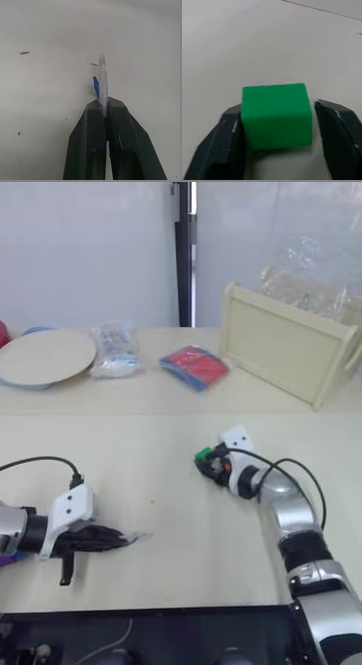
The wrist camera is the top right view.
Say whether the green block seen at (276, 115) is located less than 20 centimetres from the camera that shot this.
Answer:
yes
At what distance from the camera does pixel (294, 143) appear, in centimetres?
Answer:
8.2 centimetres
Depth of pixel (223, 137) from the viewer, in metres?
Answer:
0.064 metres
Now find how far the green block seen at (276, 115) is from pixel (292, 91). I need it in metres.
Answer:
0.015 metres
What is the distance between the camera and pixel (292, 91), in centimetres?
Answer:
8.2 centimetres
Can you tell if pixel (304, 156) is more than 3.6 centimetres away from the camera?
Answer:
yes
